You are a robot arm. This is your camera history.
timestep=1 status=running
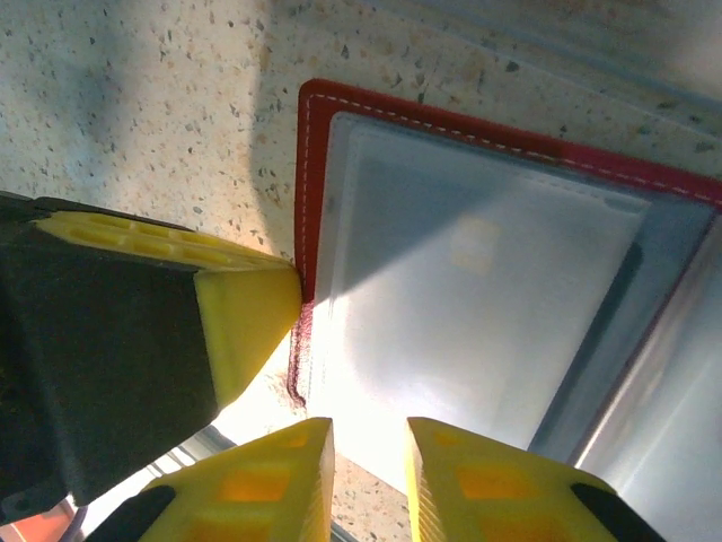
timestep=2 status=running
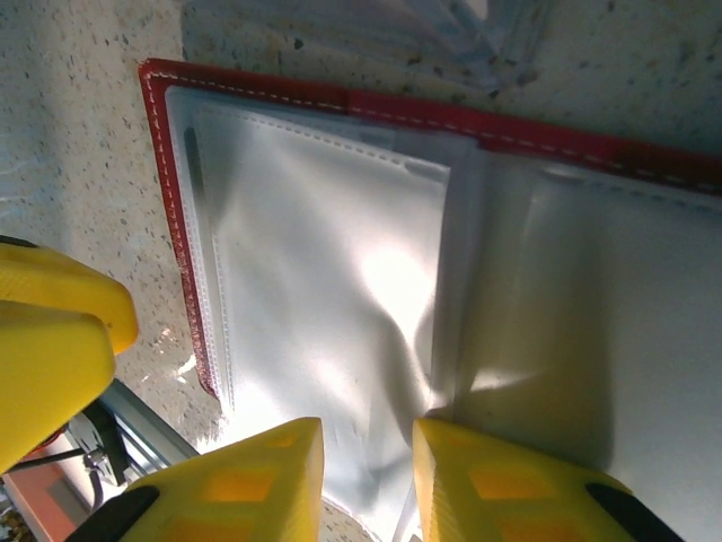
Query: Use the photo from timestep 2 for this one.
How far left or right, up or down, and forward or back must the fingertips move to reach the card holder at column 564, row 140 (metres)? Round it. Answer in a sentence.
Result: Relative to the gripper's fingertips, the card holder at column 564, row 140 is positioned 0.03 meters right, 0.06 meters up and 0.01 meters back.
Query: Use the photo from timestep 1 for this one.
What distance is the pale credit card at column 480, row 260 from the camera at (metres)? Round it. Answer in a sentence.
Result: Relative to the camera, the pale credit card at column 480, row 260 sits at a depth of 0.08 meters.
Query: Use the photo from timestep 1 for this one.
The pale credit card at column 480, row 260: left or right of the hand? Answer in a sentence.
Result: For alignment with the pale credit card at column 480, row 260, the direction of travel is right.
